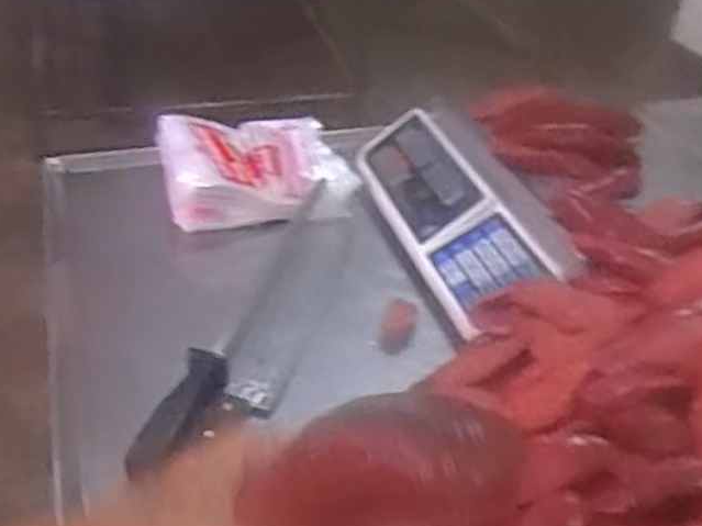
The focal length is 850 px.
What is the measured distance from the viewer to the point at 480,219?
2.671 ft

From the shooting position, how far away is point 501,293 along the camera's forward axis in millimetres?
706

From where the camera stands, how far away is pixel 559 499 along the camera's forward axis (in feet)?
1.691

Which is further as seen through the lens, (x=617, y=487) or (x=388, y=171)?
(x=388, y=171)

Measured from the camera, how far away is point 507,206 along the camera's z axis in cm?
80.7

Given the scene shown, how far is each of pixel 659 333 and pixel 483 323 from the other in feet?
0.535

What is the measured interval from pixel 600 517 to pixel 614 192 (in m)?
0.393

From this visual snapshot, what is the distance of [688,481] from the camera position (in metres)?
0.498

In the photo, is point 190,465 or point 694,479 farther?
point 694,479

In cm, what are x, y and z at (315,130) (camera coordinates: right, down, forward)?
(-4.1, -15.5, 98.7)

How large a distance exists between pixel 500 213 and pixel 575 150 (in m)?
0.105

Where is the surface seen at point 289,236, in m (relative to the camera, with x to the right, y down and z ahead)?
(-0.065, -0.028, 0.889)

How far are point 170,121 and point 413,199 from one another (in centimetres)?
27.9

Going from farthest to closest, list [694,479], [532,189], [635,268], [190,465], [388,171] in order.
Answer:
[388,171] > [532,189] > [635,268] > [694,479] > [190,465]

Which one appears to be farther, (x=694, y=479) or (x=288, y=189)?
(x=288, y=189)

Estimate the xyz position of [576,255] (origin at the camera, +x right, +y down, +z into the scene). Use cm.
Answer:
(19.2, -0.7, 73.3)

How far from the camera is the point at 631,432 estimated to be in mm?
532

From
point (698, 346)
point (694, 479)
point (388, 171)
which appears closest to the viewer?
point (694, 479)

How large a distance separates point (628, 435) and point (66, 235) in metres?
0.732

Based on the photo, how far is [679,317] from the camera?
58.7 centimetres

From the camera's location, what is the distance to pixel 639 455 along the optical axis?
1.698ft

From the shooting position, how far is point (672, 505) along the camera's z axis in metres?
0.492
